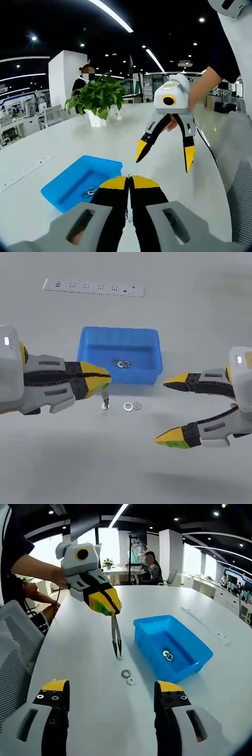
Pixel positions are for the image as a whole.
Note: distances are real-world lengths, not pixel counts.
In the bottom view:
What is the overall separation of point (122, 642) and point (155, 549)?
481.9 cm

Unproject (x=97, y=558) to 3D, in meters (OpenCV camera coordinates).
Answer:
(-0.055, -0.151, 0.192)

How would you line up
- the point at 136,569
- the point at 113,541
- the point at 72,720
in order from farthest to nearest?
the point at 113,541 → the point at 136,569 → the point at 72,720

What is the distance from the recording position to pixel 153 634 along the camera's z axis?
0.297 meters

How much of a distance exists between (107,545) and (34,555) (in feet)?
9.554

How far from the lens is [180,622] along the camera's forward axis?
0.263 meters

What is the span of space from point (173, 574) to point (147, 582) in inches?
22.54

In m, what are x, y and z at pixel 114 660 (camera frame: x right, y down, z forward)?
(-0.023, 0.064, 0.225)

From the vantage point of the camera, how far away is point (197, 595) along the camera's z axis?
0.777m

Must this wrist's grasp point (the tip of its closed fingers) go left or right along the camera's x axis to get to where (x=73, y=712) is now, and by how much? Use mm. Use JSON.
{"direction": "left", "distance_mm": 68}

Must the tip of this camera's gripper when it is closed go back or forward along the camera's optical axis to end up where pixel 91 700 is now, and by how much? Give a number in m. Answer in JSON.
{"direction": "forward", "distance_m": 0.025}

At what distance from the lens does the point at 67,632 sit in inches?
11.70

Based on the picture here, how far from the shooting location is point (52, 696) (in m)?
0.057

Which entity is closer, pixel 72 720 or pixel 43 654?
pixel 72 720

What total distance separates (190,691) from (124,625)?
0.255 m

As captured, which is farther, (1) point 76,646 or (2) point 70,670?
(1) point 76,646

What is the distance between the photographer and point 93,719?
12.2cm

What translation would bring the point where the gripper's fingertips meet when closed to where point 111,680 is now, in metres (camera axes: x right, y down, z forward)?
(-0.015, 0.027, 0.062)

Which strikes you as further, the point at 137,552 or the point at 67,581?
the point at 137,552

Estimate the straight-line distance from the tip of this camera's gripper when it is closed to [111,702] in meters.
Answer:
0.059

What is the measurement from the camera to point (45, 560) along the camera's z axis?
8.921ft

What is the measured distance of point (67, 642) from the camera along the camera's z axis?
264mm

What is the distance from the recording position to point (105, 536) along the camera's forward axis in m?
2.991

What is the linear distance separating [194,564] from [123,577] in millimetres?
3896

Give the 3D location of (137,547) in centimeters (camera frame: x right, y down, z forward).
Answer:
(25.5, -145.0, 156.9)

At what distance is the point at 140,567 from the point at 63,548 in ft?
7.244

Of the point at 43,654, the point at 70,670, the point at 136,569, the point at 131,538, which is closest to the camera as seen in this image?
the point at 70,670
